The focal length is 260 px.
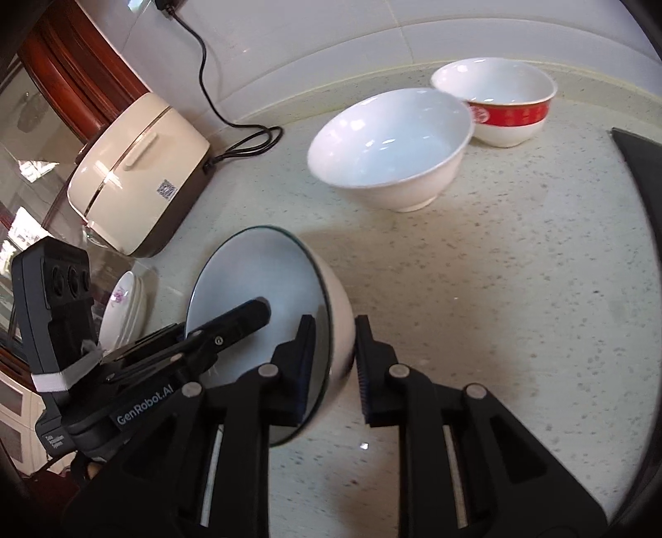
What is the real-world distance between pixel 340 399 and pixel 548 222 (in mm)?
173

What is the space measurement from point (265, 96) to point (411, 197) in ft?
1.109

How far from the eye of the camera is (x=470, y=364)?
0.108m

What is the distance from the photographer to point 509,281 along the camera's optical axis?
118 millimetres

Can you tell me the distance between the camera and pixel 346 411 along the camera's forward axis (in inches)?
4.84

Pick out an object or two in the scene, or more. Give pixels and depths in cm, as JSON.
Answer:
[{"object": "speckled tabletop", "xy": [516, 289], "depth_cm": 11.4}, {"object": "red-banded bowl", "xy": [496, 108], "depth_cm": 11.2}, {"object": "green-rimmed bowl", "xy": [265, 265], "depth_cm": 15.1}, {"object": "plain white bowl", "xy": [389, 149], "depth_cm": 17.5}, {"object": "cream rice cooker", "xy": [137, 174], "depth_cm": 27.3}]

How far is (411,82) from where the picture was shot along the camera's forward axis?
0.229 m

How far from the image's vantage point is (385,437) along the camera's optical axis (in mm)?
107

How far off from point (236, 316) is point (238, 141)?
0.416 metres

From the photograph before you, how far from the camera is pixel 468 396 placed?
0.200 feet

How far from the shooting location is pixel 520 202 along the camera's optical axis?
135 mm

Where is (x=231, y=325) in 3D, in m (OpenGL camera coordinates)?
(-0.058, -0.038, -0.133)

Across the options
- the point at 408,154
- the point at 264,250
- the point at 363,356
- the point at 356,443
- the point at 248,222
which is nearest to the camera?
the point at 363,356

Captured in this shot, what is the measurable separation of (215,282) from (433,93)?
0.644 feet

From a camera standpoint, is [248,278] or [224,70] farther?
[224,70]

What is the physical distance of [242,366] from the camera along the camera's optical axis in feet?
0.494

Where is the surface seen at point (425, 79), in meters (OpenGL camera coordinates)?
(0.104, 0.201, -0.217)

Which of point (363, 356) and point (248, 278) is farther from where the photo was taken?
point (248, 278)
